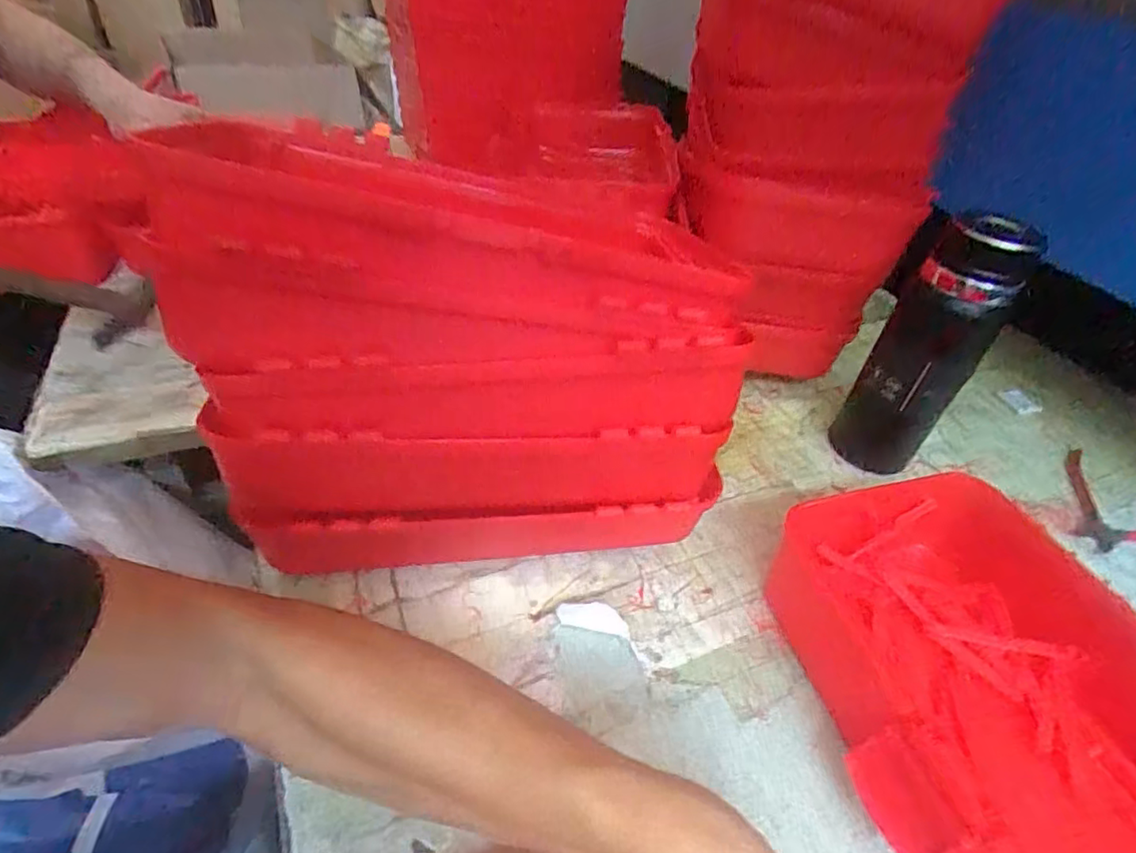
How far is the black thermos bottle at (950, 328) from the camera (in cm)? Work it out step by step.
Edge pixels: (1009, 218), (854, 466)
Real size: about 26.4 cm
Size in pixels = sqrt((1009 - 854)^2 + (466 - 218)^2) = 292 px
Focal length: about 580 px
Distance = focal length * real size / size in pixels = 580 * 26.4 / 292 = 52.4 cm
